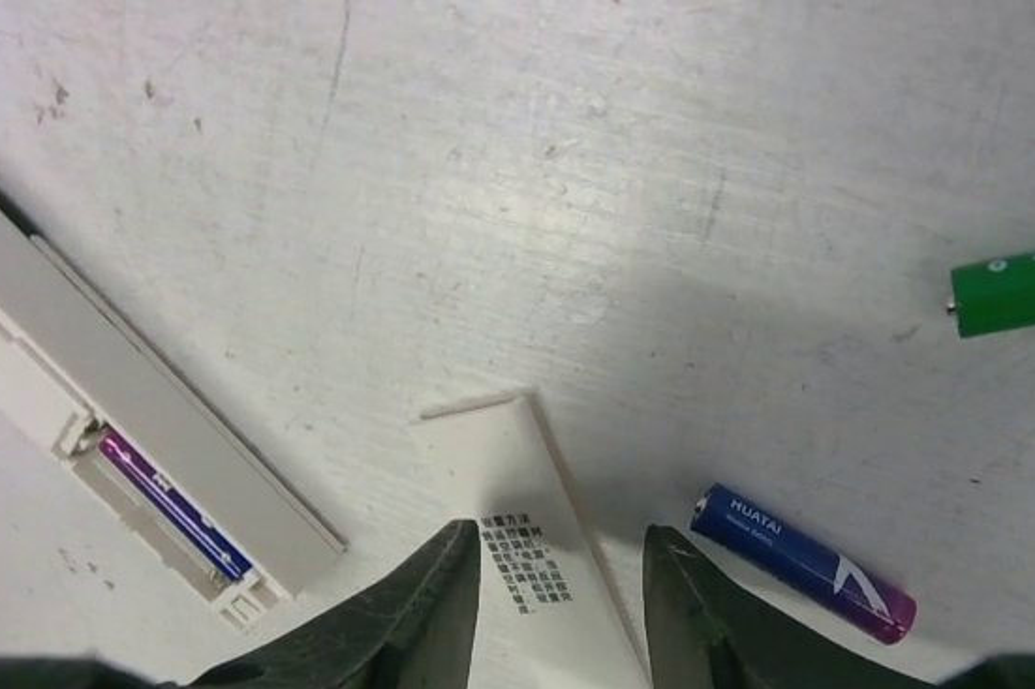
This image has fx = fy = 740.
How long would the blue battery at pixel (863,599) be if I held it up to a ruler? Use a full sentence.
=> A ruler laid along the blue battery at pixel (863,599) would read about 1.8 in.
